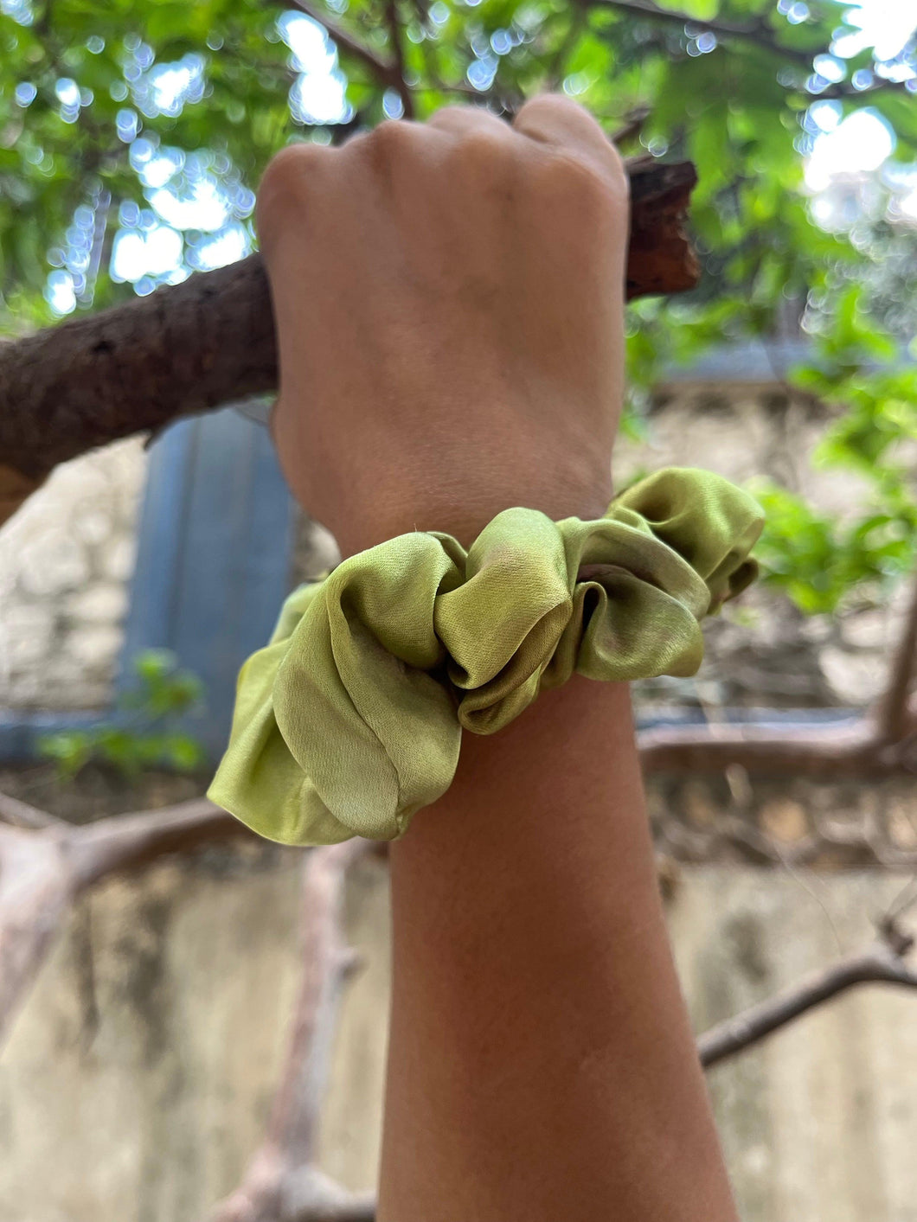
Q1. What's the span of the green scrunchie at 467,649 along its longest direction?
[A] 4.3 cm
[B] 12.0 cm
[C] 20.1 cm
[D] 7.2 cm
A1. [B]

